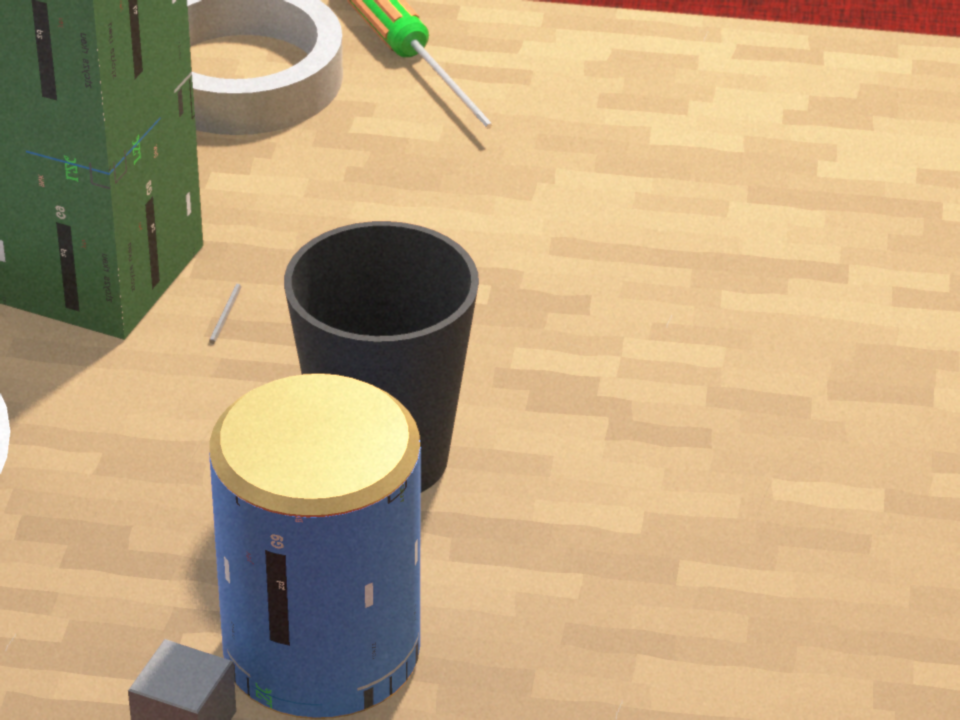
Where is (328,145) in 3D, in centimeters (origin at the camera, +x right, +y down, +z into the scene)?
(-7.2, -10.2, 124.5)

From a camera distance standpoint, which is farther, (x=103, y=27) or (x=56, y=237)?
(x=56, y=237)

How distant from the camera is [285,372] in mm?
1116

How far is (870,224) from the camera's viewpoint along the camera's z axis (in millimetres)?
1203

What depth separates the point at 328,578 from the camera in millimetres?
914

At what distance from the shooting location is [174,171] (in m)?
1.133

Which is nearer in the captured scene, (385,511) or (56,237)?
(385,511)

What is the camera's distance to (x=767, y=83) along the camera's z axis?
1.291 meters

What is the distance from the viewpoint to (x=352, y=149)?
1243mm

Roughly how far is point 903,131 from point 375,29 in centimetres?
26.6

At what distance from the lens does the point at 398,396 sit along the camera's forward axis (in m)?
1.011

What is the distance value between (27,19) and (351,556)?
27.6cm

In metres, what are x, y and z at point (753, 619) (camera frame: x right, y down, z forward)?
(0.105, 0.100, 1.007)

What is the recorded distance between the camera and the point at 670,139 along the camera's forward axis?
1.253 meters

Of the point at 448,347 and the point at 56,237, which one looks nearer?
the point at 448,347

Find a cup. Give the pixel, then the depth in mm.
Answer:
[389, 300], 1062 mm

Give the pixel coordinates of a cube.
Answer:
[183,686]

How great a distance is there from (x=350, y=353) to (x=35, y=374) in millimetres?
183

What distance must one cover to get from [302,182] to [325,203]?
0.020 metres
